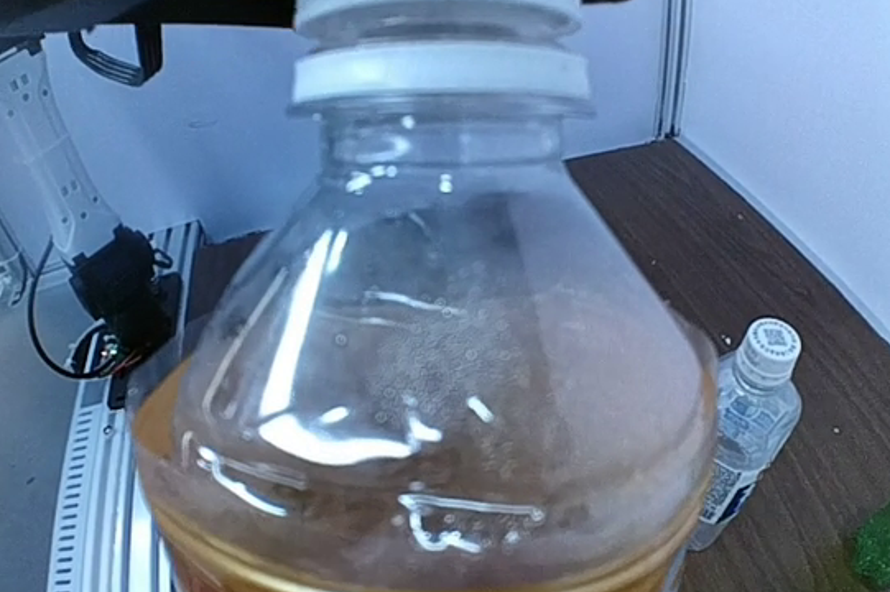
Seen from the wrist camera, if the bottle located at (760, 403) were carried over to a box held by the gripper, which way would the bottle located at (760, 403) move, right or left?
=> left
After a horizontal flip of this photo, the bottle located at (760, 403) would be on which side of the gripper: left or right?
=> left
Right or left: which direction should I push the white cap located at (770, 349) to widen its gap from the photo's centre line?
=> right
